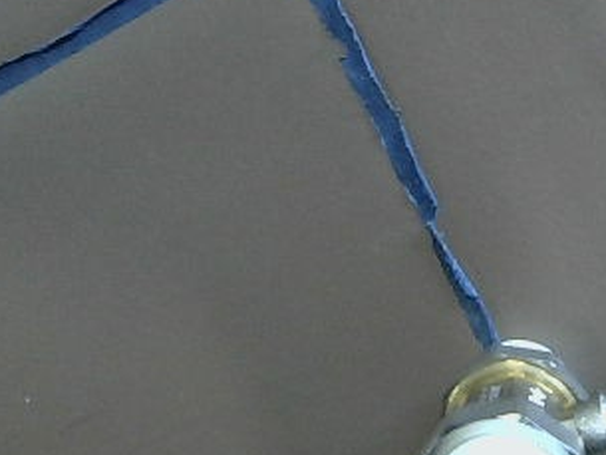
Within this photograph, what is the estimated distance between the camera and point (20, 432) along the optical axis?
0.335 metres

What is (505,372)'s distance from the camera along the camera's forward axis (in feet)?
0.816

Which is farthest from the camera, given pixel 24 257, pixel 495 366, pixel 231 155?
pixel 24 257

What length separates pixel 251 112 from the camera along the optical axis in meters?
0.292

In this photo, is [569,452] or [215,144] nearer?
[569,452]

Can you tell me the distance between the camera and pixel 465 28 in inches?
10.55

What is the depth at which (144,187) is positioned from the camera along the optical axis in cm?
30.7

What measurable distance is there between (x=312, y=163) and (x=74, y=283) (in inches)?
3.66

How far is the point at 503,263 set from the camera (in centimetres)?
27.6

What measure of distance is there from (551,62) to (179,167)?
0.123 meters

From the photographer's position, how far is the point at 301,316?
29.8 centimetres

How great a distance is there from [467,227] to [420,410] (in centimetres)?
6.0

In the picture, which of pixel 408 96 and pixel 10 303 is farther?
pixel 10 303

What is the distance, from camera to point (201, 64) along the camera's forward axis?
29.5 centimetres

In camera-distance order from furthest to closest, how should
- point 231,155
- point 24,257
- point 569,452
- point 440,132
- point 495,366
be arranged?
point 24,257 → point 231,155 → point 440,132 → point 495,366 → point 569,452

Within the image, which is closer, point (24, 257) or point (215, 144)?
point (215, 144)

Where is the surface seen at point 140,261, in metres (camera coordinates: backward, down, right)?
(-0.312, 0.011, -0.053)

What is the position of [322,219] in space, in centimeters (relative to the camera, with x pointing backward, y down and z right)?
(-29.1, -0.3, 0.6)

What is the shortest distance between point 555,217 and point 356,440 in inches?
3.77

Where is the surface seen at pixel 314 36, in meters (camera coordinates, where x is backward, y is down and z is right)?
(-0.282, -0.059, 0.004)

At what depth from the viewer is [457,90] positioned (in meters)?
0.272

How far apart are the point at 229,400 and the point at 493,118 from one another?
126mm

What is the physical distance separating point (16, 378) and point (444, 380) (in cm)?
14.8
